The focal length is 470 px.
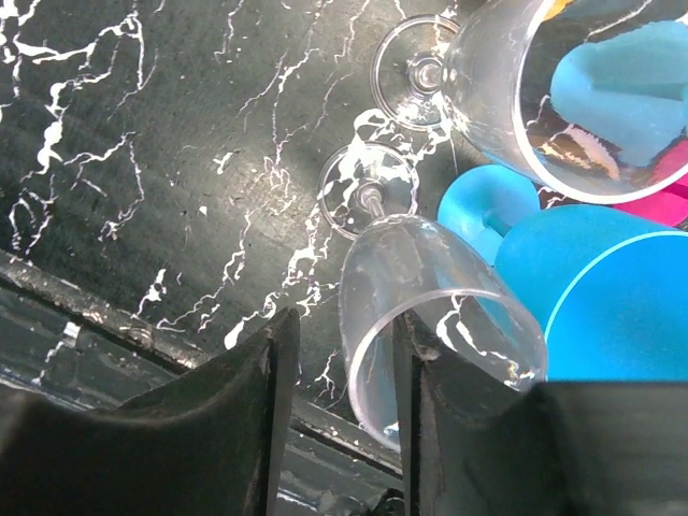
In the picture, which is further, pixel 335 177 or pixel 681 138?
pixel 335 177

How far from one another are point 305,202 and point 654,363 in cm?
21.8

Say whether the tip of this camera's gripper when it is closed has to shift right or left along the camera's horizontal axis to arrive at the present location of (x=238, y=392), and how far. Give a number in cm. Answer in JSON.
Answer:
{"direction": "left", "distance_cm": 1.8}

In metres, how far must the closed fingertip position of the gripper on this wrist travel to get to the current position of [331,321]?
0.20

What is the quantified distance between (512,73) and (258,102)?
0.22 metres

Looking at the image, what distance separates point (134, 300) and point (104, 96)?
13.6 cm

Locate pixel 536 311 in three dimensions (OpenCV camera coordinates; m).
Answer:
(0.075, 0.021, 0.177)

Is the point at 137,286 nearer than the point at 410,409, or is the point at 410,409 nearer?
the point at 410,409

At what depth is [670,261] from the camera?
0.19 m

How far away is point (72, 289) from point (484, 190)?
0.29 m

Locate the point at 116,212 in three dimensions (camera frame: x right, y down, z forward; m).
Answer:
(-0.148, -0.030, 0.312)

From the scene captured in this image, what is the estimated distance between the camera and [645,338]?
20.7 centimetres

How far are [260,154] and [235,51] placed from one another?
0.06 m

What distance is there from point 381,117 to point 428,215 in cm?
7.4

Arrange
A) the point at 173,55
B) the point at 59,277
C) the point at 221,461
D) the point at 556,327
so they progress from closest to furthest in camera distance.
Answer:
the point at 221,461, the point at 556,327, the point at 173,55, the point at 59,277

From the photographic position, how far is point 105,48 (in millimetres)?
277

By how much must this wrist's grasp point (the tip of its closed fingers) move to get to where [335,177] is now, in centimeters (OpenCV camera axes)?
(-0.5, -7.2, 16.2)

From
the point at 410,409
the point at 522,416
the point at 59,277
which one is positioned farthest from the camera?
the point at 59,277

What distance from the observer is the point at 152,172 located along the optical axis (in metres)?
0.30

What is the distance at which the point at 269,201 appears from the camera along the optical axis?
0.31m

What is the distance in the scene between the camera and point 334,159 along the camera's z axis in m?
0.31

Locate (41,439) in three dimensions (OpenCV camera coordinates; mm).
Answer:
(-24, 14, 37)

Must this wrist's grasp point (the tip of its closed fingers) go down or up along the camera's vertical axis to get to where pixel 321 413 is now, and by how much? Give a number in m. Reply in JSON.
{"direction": "down", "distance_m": 0.108}

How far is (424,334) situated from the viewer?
0.12m

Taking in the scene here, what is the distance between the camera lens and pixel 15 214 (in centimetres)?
30.9

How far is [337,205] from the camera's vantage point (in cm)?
31.8

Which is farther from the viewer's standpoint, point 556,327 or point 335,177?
point 335,177
